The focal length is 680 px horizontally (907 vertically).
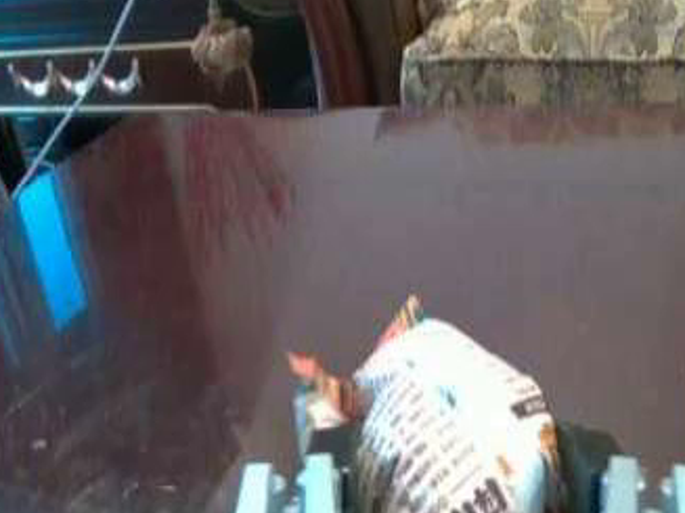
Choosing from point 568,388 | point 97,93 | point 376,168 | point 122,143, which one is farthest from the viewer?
point 97,93

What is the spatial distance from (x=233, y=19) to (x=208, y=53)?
0.180 feet

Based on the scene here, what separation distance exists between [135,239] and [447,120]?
0.211m

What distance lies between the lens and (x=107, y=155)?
21.26 inches

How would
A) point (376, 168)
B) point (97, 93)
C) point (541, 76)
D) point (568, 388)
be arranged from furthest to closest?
point (97, 93) → point (541, 76) → point (376, 168) → point (568, 388)

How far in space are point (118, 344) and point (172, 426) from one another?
0.224 feet

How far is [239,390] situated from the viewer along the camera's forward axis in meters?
0.292

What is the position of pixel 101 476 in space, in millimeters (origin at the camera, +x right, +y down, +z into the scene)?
(-90, 62, 267)

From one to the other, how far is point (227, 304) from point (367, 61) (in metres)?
0.648

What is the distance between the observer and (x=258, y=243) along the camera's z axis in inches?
15.18

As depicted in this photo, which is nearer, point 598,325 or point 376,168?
point 598,325

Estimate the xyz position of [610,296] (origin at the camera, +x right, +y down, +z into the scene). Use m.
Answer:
(0.114, 0.013, 0.281)

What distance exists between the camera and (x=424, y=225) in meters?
0.360

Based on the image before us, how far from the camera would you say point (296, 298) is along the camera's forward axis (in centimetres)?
33.5

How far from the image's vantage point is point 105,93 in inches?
52.02

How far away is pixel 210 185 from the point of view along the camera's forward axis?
0.460 m

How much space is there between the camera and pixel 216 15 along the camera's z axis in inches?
41.89

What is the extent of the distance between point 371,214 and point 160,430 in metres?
0.154

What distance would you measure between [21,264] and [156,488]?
0.699 ft

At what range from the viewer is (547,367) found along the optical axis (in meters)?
0.258

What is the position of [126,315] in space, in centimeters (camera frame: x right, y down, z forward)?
(-10.7, 2.2, 35.4)

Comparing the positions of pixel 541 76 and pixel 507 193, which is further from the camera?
pixel 541 76
